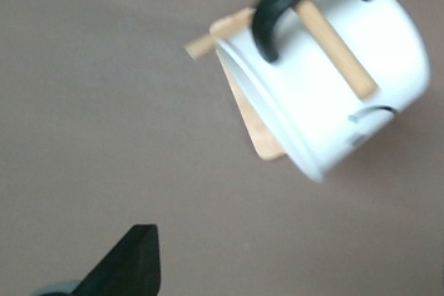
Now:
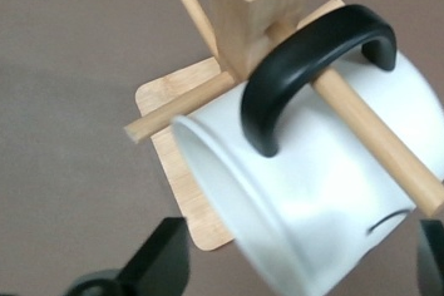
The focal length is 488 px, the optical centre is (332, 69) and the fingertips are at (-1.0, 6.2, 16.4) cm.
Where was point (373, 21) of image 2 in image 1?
out of view
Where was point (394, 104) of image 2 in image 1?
[367, 26]
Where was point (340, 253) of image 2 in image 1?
[331, 136]
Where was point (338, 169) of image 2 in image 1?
[321, 73]
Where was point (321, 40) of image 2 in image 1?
out of view
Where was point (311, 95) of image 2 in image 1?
[298, 19]
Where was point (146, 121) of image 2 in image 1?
[200, 43]
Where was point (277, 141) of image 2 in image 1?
[277, 53]
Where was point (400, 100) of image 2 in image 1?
[375, 24]
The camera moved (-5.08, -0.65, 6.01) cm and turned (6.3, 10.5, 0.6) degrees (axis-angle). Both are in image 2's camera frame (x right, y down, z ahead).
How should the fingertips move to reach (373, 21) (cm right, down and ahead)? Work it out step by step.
Match in image 1: out of view, so can't triangulate
Depth ~ 15.5 cm
Right of the camera = (x - centre x) * depth / focal length = (373 - 332) * 15.5 / 488 = 1.3 cm
Down from the camera = (y - centre y) * depth / focal length = (21 - 69) * 15.5 / 488 = -1.5 cm
Offset = (right, down, depth) - fingertips = (1.3, -1.5, 15.5) - (-1.0, 6.2, 16.4) = (2.3, -7.7, -0.9) cm
Would closing now pinch that exact spot? no
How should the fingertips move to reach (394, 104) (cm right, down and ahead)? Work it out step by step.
Match in image 1: (367, 26)
Lens distortion: small
Corrected for the turn = (367, 26) rotated by (-6.3, -10.5, -0.6) degrees = (277, 80)
Shift in x = 277 - 394 = -117 px
Pixels from centre = 277 - 332 = -55 px
Depth = (focal length * move right - pixels from centre * move ahead) / shift = (488 * (-5.08) - (-55) * 6.01) / (-117) = (-2479.04 - (-330.55)) / (-117) = -2148.49 / (-117) = 18.4 cm
Right of the camera = (x - centre x) * depth / focal length = (394 - 332) * 18.4 / 488 = 2.3 cm
Down from the camera = (y - centre y) * depth / focal length = (104 - 69) * 18.4 / 488 = 1.3 cm
Offset = (right, down, depth) - fingertips = (2.3, 1.3, 18.4) - (-1.0, 6.2, 16.4) = (3.3, -4.9, 2.0) cm
Would closing now pinch that exact spot? no
